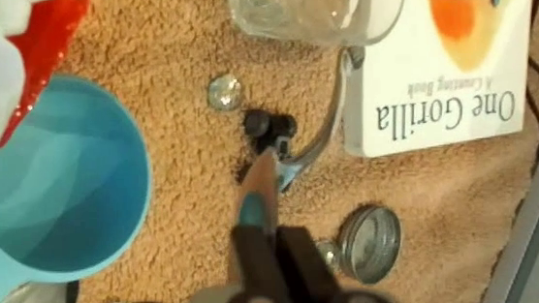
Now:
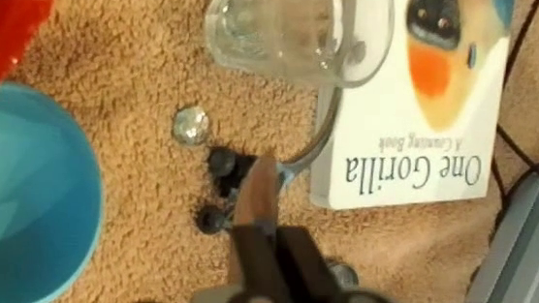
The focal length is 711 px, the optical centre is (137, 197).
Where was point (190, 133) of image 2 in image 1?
[224, 99]
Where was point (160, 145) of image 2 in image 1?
[198, 114]
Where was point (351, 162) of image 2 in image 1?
[381, 110]
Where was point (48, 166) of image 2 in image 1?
[99, 143]
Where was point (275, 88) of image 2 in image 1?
[301, 49]
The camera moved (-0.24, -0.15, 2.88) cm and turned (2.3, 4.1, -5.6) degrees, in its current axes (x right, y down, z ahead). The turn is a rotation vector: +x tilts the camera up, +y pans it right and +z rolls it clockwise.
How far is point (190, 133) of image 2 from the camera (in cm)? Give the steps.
Match in image 1: (224, 99)
Lens distortion: small
With the camera's turn undone = (224, 99) rotated by (-2.3, -4.1, 5.6) degrees = (180, 135)
Disparity in x = 180 - 190 = -10 px
Pixels from centre = 180 - 137 = 43 px
Depth = (focal length × move right - pixels from centre × move ahead) / disparity = (711 × (-0.24) - 43 × 2.88) / (-10) = (-170.64 - 123.84) / (-10) = -294.48 / (-10) = 29.4 cm
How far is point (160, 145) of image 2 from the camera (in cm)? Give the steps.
Match in image 1: (198, 114)
Lens distortion: small
With the camera's turn undone = (198, 114) rotated by (-2.3, -4.1, 5.6) degrees = (153, 147)
Disparity in x = 153 - 160 = -7 px, too small to triangulate
Depth ≈ 29.3 cm
